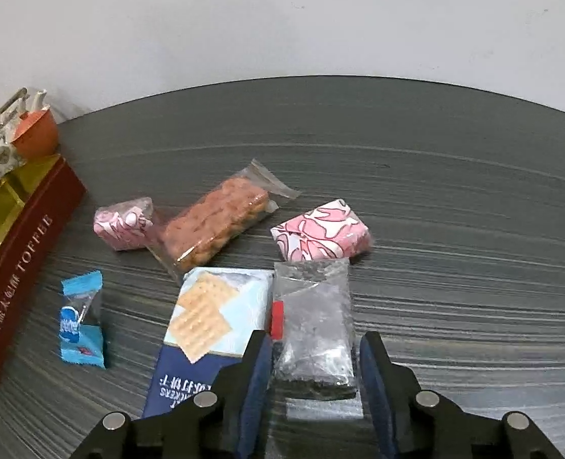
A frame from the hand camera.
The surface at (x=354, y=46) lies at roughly 31.0 cm from the camera.
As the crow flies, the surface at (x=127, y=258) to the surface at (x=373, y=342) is 18.6 cm.
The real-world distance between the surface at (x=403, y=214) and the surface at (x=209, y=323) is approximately 13.4 cm.
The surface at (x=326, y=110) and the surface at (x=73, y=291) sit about 26.5 cm from each other.
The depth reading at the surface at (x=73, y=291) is 17.0 cm.
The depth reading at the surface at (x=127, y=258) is 21.2 cm.
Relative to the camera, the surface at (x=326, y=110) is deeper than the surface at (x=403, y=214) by 10.0 cm.
